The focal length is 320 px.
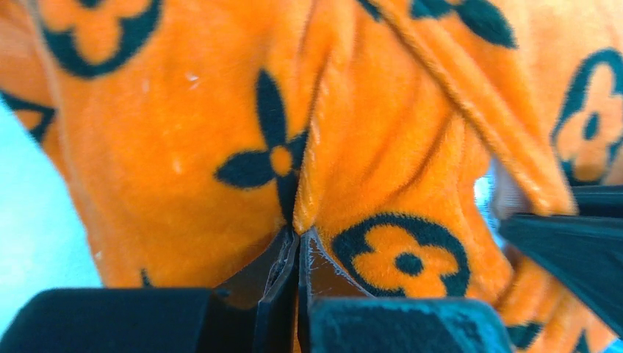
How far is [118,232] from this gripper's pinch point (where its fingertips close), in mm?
86

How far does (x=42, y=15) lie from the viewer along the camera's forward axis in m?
0.139

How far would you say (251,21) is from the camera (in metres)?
0.142

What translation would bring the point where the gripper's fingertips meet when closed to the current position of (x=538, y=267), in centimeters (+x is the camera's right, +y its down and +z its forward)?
(11.7, 1.8, 0.5)

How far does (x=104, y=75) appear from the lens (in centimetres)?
14.1

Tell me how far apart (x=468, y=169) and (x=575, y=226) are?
0.150 feet

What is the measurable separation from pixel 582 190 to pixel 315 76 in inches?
5.05

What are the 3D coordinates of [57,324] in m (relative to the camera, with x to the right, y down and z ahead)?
(-0.025, 0.014, 0.031)

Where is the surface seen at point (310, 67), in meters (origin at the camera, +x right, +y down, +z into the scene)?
(-0.003, -0.051, 0.142)

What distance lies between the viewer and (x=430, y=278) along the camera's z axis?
14.6cm

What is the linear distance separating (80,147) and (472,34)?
189 mm

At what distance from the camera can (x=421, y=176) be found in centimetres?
14.4

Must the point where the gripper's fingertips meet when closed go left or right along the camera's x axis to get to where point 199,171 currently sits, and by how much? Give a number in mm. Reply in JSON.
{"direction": "left", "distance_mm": 45}

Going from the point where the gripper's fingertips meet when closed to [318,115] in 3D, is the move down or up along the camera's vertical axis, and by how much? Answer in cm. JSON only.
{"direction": "up", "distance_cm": 5.3}

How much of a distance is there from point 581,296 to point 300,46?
15.9 cm

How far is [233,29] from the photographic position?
142 millimetres

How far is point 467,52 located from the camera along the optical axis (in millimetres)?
147

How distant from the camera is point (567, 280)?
130 mm

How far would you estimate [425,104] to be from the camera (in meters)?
0.144

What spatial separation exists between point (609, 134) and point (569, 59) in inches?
1.74

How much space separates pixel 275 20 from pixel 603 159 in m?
0.176

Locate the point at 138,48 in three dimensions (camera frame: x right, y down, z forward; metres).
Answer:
(-0.080, -0.059, 0.141)
